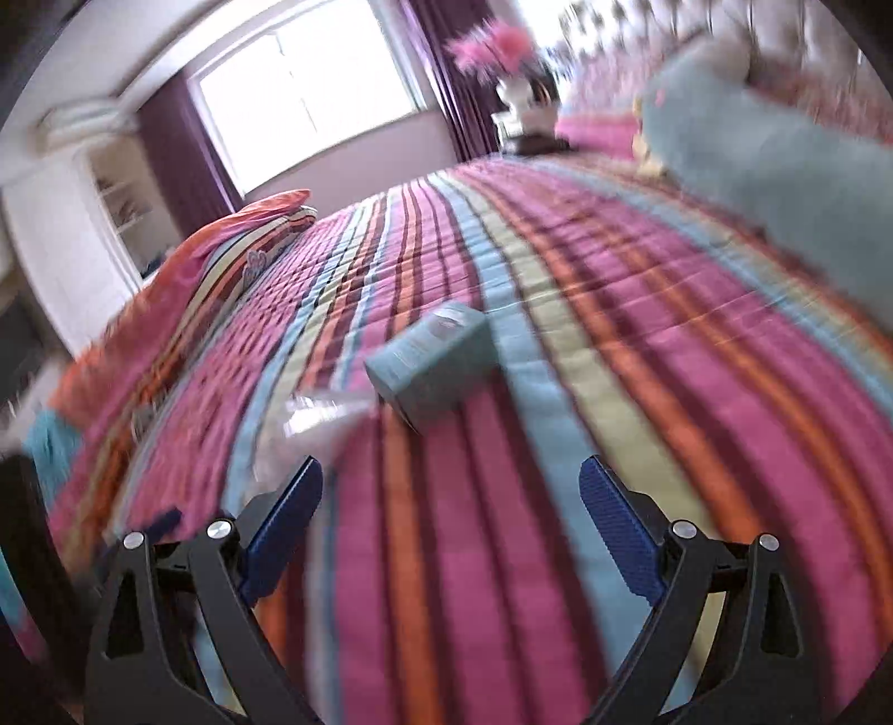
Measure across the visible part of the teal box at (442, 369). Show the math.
Physical size ≈ 6.1 cm
Edges: (411, 326), (463, 397)
Size in the image = √((463 − 411)² + (397 − 326)²) = 88 px
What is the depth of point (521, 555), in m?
0.150
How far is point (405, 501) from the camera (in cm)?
19.6
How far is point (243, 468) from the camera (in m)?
0.265
